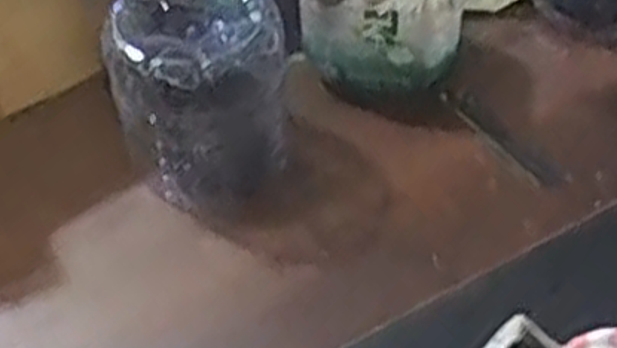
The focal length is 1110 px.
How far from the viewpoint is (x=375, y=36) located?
2.241 ft

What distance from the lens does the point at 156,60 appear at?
1.978 ft

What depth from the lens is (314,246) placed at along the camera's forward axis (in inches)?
25.52

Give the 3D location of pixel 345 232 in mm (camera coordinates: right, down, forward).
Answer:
(22, 35, 658)

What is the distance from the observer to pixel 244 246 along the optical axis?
0.646m

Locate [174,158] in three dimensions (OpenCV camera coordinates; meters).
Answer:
(-0.076, -0.009, 0.646)

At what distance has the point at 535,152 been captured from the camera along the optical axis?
686 millimetres

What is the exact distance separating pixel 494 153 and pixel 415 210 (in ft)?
0.217

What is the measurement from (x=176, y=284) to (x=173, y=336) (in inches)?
1.35

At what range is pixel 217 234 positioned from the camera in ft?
2.136

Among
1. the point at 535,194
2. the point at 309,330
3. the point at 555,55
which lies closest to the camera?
the point at 309,330

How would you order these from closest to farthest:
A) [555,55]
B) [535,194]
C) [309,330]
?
[309,330]
[535,194]
[555,55]

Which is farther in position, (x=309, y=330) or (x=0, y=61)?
(x=0, y=61)

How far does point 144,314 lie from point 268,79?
15.3cm

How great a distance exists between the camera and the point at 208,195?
65.9cm

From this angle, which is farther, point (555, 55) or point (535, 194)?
point (555, 55)

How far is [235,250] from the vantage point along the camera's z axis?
64.4 centimetres

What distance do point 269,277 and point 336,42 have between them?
16.1cm

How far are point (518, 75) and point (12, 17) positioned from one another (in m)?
0.313

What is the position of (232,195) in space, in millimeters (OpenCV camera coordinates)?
(-45, 13, 665)

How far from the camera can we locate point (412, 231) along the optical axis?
2.145ft

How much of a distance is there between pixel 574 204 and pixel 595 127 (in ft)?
0.220
